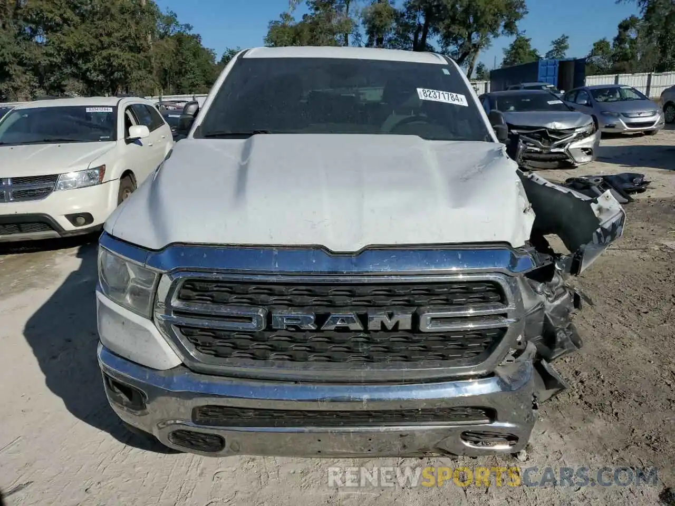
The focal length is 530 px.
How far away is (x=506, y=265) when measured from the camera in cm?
212

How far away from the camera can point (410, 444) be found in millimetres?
2158

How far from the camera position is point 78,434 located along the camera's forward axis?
2977mm

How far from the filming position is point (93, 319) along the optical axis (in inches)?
175

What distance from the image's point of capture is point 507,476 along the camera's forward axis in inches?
104

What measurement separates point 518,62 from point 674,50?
20.4 metres

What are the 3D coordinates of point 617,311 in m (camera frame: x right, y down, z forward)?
(2.32, 0.49, 4.40)

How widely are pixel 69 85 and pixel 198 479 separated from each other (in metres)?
34.2

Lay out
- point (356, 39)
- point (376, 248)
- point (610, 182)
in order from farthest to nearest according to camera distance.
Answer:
point (356, 39) → point (610, 182) → point (376, 248)

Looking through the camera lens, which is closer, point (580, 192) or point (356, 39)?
point (580, 192)

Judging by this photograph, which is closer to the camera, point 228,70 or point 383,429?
point 383,429

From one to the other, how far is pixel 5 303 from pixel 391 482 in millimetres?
4119

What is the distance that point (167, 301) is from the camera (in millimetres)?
2107

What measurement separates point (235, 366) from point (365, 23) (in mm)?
47461

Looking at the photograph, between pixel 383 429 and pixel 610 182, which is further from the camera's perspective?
pixel 610 182

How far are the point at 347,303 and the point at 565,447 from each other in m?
1.60

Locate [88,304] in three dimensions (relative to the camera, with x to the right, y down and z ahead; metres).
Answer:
(-2.25, 0.47, 4.78)

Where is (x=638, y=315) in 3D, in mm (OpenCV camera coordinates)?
(2450, 508, 4309)

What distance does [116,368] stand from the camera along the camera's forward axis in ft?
7.31

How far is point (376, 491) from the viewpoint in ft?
8.38

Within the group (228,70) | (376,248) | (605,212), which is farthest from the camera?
(228,70)

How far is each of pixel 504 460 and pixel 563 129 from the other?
8.74 metres

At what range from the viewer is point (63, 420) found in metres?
3.12
